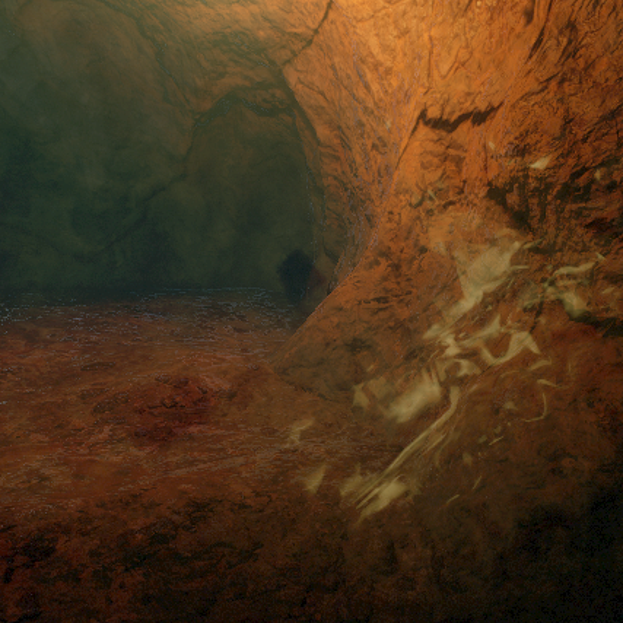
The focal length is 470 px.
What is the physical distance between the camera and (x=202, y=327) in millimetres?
6185

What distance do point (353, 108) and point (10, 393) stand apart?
4.82m

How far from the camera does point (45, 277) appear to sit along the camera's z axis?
796 cm

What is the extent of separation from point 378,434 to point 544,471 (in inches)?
68.2

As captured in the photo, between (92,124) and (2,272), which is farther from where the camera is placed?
(92,124)

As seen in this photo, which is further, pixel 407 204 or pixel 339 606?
pixel 407 204

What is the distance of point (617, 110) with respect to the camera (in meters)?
1.97

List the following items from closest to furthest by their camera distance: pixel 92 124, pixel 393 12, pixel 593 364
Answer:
pixel 593 364 < pixel 393 12 < pixel 92 124

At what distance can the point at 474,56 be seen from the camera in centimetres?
350

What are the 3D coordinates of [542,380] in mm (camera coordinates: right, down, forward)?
(1052, 310, 2046)

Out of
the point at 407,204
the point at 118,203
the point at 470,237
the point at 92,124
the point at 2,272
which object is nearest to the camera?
the point at 470,237

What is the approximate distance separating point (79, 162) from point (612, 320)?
8.88 meters

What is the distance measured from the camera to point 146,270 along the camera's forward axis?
8886mm

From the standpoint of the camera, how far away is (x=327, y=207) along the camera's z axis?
7.38 meters

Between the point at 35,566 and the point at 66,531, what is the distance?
153 millimetres

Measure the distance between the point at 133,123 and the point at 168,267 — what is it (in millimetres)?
2618

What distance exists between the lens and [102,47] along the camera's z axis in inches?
301

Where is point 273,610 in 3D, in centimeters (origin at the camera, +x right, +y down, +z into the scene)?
(-12, 97, 157)

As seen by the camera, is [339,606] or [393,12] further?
[393,12]

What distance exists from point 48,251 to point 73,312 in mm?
2609

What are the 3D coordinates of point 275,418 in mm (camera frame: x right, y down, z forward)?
(-264, 813, 3669)

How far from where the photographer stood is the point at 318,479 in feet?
7.65

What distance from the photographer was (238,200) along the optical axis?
9052 mm
